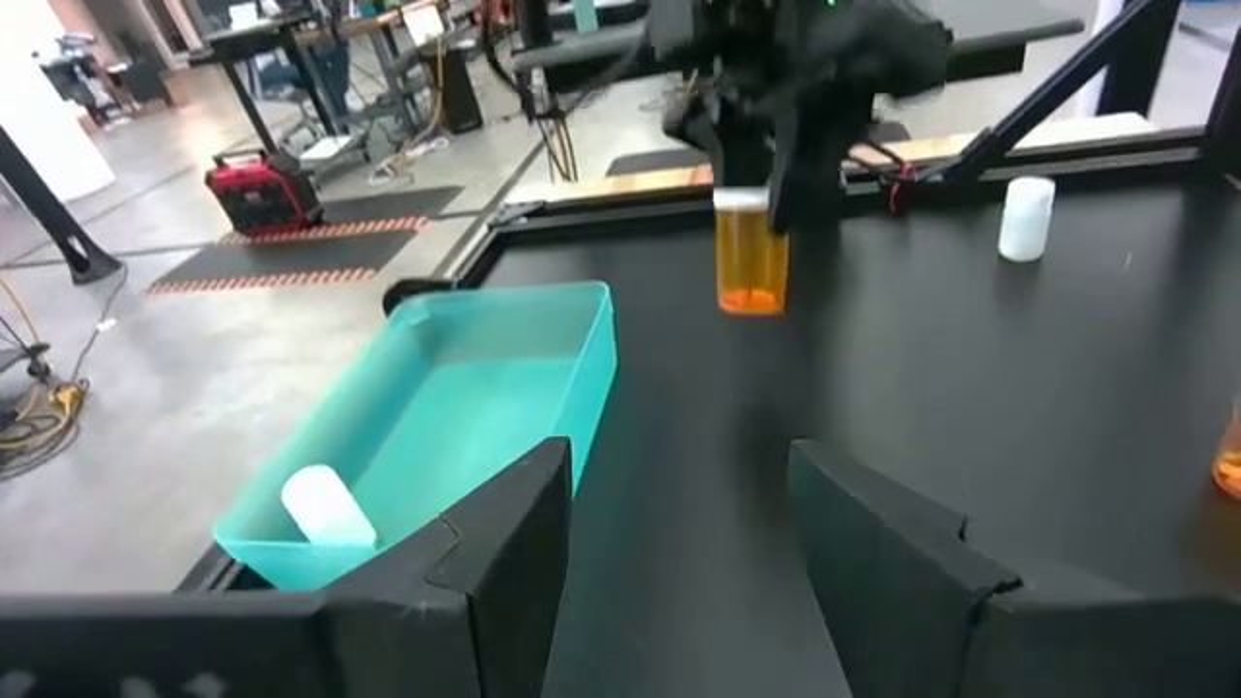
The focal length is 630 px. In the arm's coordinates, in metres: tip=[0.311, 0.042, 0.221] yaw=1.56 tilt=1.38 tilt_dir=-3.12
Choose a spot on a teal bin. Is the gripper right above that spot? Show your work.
Teal bin: pixel (479, 377)
Spot straight below the gripper: below the image
Error right in the image ≈ -0.172 m
Error up in the image ≈ 0.358 m
Image right, in the arm's axes = (cos(yaw), sin(yaw)) = (cos(1.56), sin(1.56)) = (0.011, 1.000)
Image up, in the arm's axes = (-sin(yaw), cos(yaw)) = (-1.000, 0.011)
Move = error right * image right + error up * image up = -0.172 * (0.011, 1.000) + 0.358 * (-1.000, 0.011) = (-0.360, -0.168) m
Target = tip + move = (0.311, 0.042) + (-0.360, -0.168) = (-0.049, -0.126) m
Length of the move = sqrt((-0.360)^2 + (-0.168)^2) = 0.397 m
Lined up (within 0.02 m)? 0.397 >= 0.02, so no
